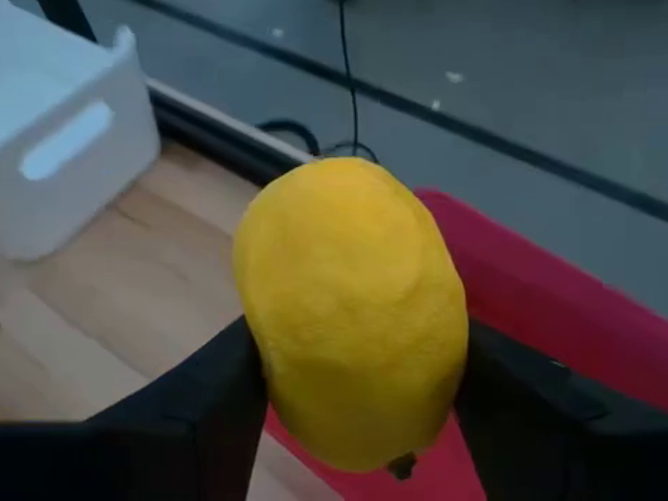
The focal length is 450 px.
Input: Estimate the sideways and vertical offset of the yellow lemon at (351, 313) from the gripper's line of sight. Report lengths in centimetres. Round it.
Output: 0cm left; 2cm up
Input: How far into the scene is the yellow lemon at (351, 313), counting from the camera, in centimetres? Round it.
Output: 8cm
